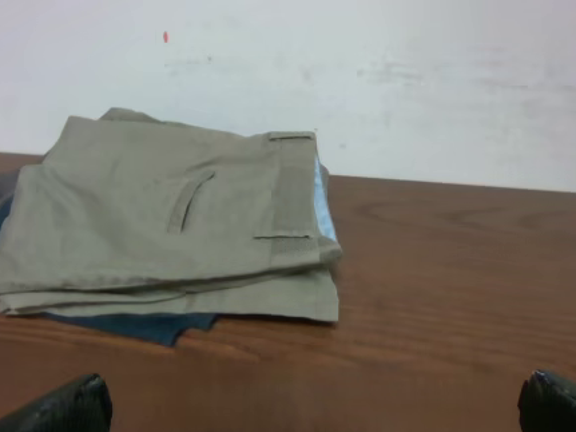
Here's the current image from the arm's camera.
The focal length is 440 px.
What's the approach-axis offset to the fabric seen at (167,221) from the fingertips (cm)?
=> About 24.7 centimetres.
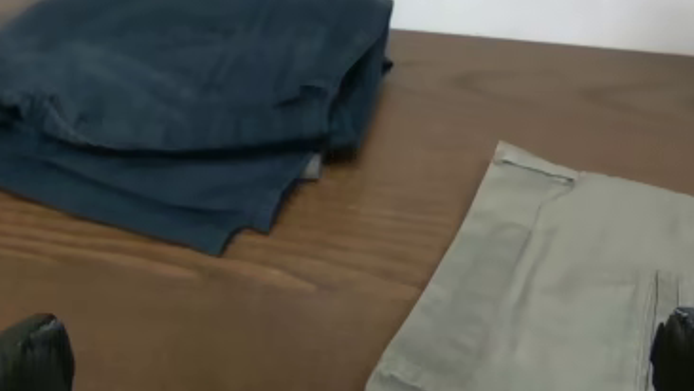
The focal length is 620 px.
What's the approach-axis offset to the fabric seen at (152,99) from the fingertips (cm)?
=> About 28.6 centimetres.
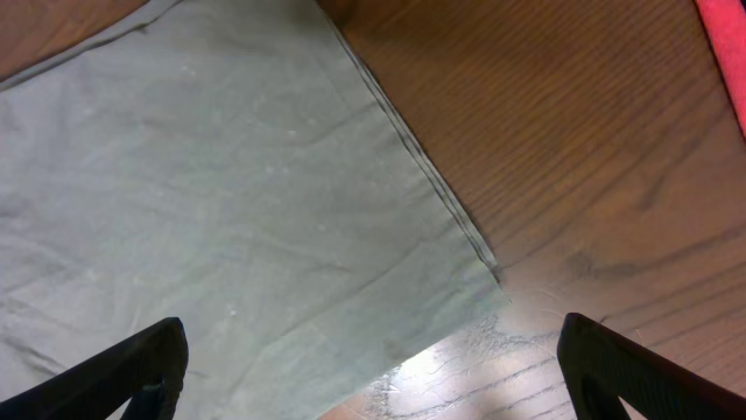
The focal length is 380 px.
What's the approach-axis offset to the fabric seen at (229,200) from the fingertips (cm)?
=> About 15.5 centimetres.
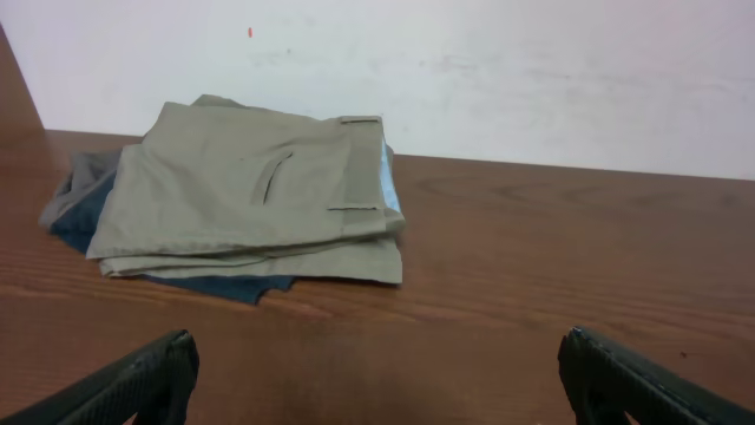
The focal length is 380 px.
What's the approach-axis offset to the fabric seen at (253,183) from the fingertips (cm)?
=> About 26.3 centimetres.
